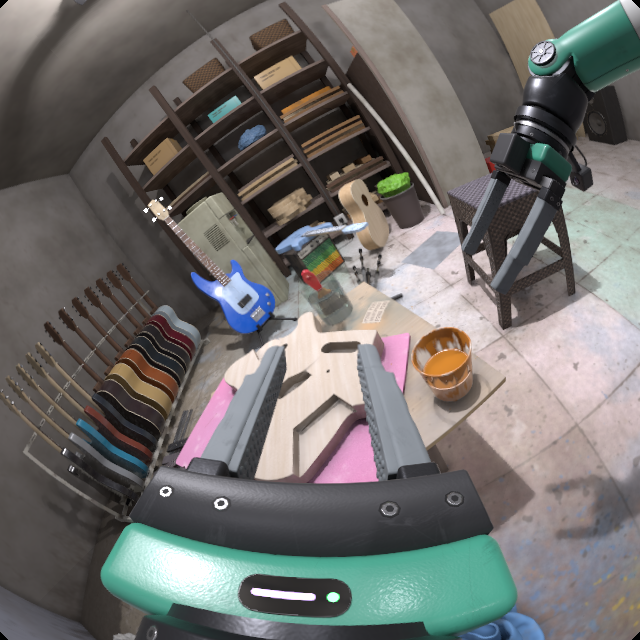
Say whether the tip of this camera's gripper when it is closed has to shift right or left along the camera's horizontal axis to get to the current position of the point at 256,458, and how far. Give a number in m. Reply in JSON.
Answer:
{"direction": "left", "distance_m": 0.025}

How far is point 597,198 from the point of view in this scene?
819 mm

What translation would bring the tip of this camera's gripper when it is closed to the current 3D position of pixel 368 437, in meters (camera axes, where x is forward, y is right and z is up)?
(0.215, 0.073, -0.157)

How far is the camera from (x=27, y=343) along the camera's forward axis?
1158 millimetres

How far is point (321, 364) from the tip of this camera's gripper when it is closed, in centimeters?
35.0

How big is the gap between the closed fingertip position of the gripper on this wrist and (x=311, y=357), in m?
0.384

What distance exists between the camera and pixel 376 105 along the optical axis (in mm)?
1561

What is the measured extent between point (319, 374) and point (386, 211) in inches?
88.35

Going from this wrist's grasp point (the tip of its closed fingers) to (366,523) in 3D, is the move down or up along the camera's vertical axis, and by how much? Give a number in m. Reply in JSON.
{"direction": "down", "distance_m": 0.018}

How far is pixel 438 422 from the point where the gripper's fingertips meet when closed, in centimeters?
27.5

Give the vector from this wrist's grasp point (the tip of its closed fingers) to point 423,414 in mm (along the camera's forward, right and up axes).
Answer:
(202, 155, -119)

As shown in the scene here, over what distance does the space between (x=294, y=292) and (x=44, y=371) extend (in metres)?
1.762

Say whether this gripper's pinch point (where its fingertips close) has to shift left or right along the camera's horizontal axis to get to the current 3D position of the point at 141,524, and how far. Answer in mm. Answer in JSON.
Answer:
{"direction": "left", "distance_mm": 41}

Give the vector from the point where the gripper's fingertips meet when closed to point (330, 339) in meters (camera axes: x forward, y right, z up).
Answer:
(0.391, 0.021, -0.017)

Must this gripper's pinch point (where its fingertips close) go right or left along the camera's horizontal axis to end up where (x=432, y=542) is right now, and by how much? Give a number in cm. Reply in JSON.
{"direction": "right", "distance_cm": 2.1}

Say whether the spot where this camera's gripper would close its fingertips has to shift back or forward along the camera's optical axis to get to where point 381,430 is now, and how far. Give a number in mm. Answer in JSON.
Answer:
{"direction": "back", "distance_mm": 80}

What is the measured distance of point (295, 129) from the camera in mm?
2119

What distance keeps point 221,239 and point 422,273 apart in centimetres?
132.9

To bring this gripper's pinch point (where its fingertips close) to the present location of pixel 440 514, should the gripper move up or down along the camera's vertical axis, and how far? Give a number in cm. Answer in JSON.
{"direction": "down", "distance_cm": 1.8}

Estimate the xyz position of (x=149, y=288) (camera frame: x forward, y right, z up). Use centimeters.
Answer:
(284.1, -209.5, 38.7)
